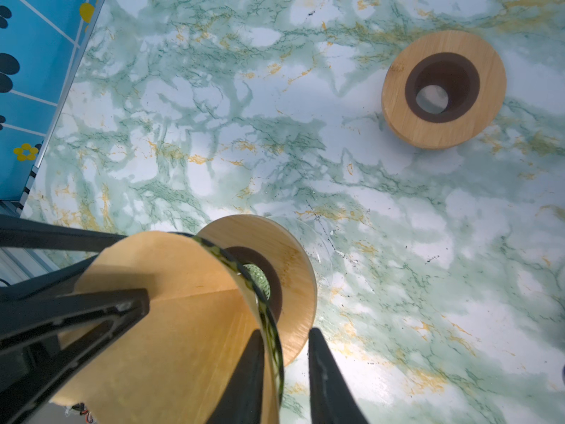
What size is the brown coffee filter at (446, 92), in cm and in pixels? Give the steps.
True size ≈ 9.9 cm
Endpoints: (406, 48), (481, 131)
Size in pixels = √((481 − 406)² + (131 − 48)²) = 112 px
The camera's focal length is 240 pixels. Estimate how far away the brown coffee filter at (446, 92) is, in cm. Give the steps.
Depth = focal length × true size ÷ size in pixels = 240 × 9.9 ÷ 112 = 21.2 cm
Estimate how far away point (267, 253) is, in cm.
15.2
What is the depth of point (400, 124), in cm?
22.3
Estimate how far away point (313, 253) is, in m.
0.266
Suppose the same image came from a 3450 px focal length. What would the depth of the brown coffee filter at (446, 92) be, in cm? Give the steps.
Depth = focal length × true size ÷ size in pixels = 3450 × 9.9 ÷ 112 = 305.0 cm
